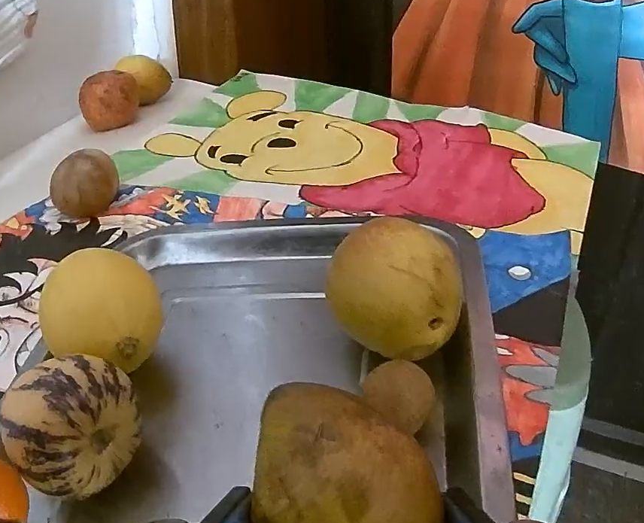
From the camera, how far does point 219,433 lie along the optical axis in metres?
0.201

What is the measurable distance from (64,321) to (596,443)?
3.051ft

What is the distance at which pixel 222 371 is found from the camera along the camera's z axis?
230 millimetres

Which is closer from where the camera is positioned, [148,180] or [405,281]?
[405,281]

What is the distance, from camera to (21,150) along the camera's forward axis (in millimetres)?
497

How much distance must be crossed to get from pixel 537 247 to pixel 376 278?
11.7 centimetres

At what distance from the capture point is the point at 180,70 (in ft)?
1.983

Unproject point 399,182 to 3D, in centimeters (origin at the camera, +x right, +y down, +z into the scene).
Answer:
(5.3, -5.6, 39.0)

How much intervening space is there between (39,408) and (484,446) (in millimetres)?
144

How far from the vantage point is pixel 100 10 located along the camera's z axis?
54.5 centimetres

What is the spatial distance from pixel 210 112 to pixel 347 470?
1.516ft

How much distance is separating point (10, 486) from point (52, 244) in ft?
0.717

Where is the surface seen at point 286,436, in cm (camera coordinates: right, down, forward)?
(-0.8, 4.0, 12.5)

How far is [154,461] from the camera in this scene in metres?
0.191

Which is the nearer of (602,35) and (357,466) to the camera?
(357,466)

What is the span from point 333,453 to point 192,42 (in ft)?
1.853

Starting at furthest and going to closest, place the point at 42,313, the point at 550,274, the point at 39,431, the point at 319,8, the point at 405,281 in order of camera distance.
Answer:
the point at 319,8, the point at 550,274, the point at 42,313, the point at 405,281, the point at 39,431

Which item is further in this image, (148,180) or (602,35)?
(602,35)

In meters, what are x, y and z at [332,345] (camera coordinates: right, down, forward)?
(0.005, 0.036, 0.239)

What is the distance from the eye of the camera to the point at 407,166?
41.5cm

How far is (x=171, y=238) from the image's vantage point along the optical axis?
0.310 metres

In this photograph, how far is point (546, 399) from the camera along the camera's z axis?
20.1cm

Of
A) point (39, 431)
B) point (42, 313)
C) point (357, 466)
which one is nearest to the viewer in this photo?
point (357, 466)
